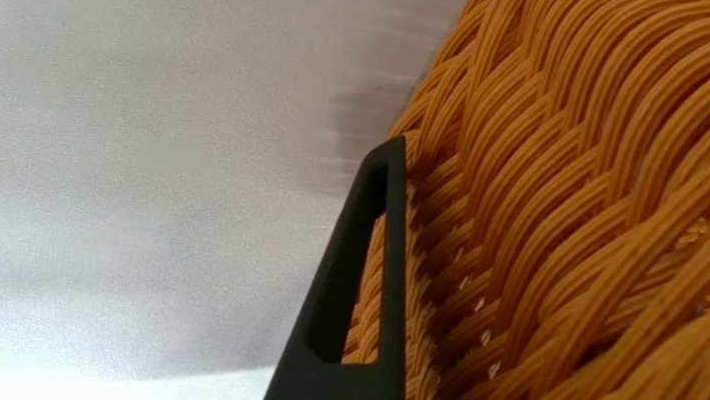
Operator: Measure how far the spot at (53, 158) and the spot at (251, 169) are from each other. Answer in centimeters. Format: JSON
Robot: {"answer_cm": 4.5}
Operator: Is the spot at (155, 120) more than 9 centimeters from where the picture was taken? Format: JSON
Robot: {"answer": true}
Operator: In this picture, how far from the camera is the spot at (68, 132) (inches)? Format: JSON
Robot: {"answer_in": 5.9}
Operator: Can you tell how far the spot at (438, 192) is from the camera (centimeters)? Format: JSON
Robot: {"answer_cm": 11.5}
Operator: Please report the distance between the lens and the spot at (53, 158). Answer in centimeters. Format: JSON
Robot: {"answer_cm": 15.4}
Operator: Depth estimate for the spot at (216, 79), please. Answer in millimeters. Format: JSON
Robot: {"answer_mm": 151}
